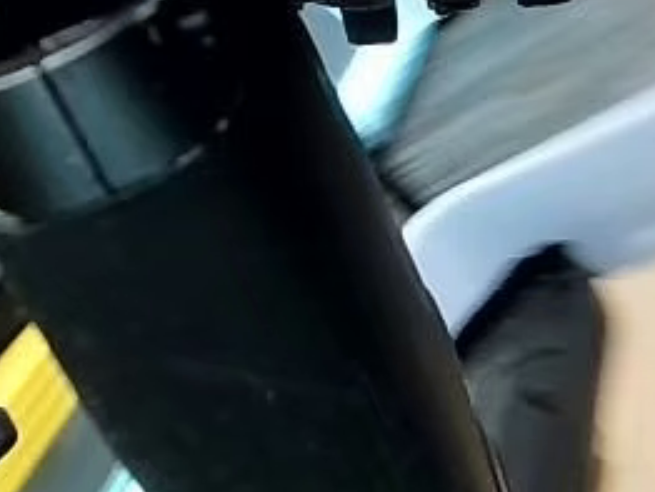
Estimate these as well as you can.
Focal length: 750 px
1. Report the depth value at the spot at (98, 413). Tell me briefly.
The spot at (98, 413) is at a depth of 0.071 metres.
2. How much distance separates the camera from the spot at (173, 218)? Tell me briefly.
The spot at (173, 218) sits 0.060 metres from the camera.
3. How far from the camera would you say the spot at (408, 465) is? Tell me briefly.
From the lens, the spot at (408, 465) is about 0.076 metres away.
